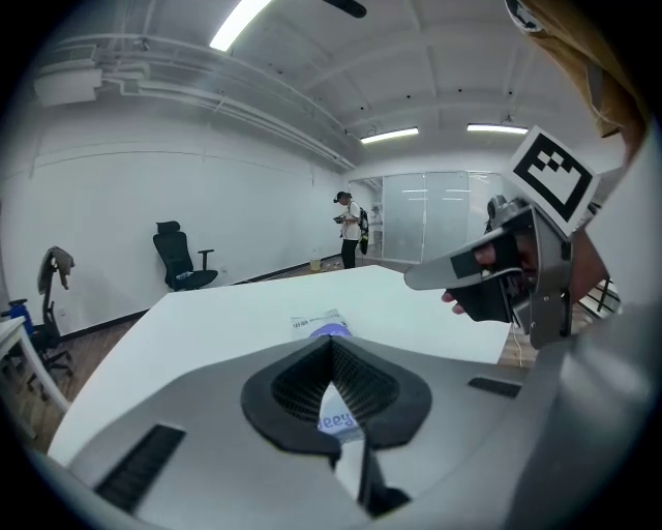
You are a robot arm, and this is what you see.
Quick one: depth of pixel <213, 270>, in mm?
I'd say 1777 millimeters.

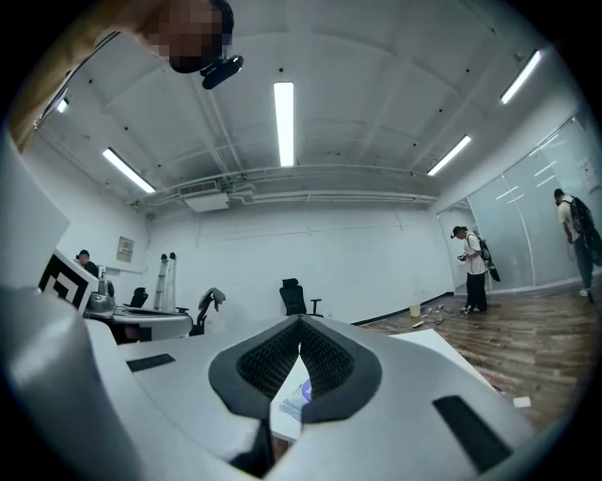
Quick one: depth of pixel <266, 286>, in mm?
I'd say 2650 millimeters.

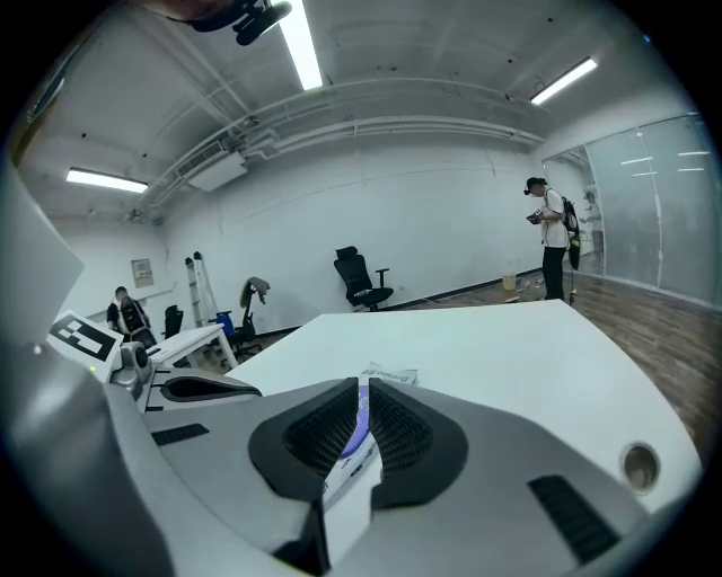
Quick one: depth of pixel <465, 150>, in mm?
I'd say 2156 millimeters.

